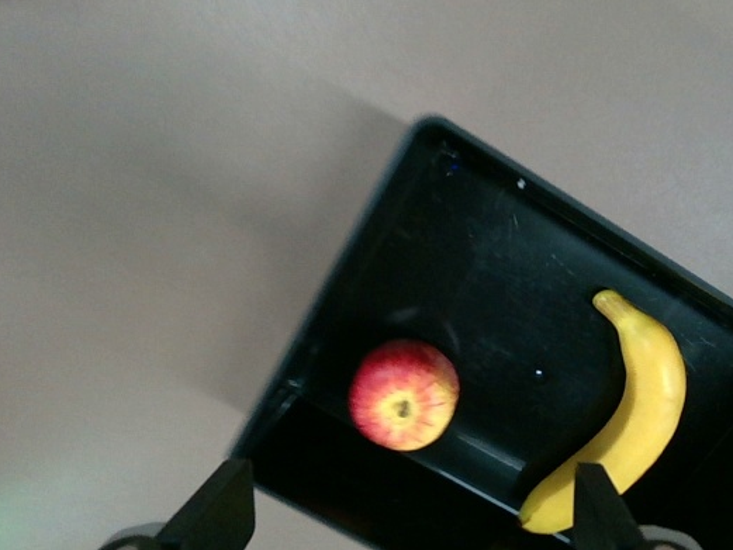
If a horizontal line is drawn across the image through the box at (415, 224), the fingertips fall below it.
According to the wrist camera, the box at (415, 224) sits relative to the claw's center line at 0.087 metres up.
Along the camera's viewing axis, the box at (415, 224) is 0.386 metres out.
